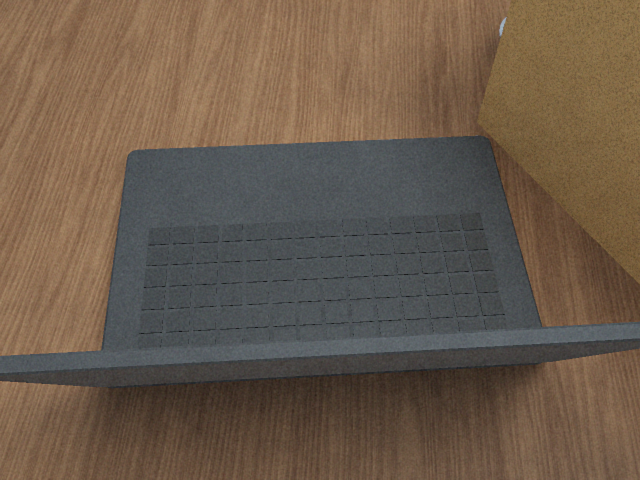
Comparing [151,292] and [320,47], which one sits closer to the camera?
[151,292]

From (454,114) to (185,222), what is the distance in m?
0.267

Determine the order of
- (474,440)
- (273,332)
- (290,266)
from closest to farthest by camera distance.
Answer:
1. (474,440)
2. (273,332)
3. (290,266)

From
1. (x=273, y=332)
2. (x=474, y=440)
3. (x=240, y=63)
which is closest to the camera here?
(x=474, y=440)

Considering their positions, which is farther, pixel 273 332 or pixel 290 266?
pixel 290 266

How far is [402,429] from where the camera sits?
1.472ft

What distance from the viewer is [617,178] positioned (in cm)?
48.8

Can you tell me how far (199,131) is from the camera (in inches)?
23.72

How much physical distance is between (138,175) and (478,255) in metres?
0.285

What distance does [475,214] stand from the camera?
0.536 meters

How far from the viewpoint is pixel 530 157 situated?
566 millimetres

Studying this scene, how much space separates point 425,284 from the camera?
1.634 feet

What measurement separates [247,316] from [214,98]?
0.242 metres

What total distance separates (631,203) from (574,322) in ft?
0.315

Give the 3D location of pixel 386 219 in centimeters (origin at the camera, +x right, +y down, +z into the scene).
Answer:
(5.3, -1.6, 53.3)

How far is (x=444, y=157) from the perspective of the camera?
1.874ft

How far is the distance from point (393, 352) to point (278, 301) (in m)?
0.222

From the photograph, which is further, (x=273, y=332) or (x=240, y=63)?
(x=240, y=63)

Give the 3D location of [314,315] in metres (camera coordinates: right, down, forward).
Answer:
(-0.004, 0.055, 0.483)

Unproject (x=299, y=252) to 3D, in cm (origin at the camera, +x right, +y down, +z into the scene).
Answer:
(-1.6, 1.0, 51.3)

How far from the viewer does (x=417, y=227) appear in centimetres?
52.8

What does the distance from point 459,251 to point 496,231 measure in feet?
0.121

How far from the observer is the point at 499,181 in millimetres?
557
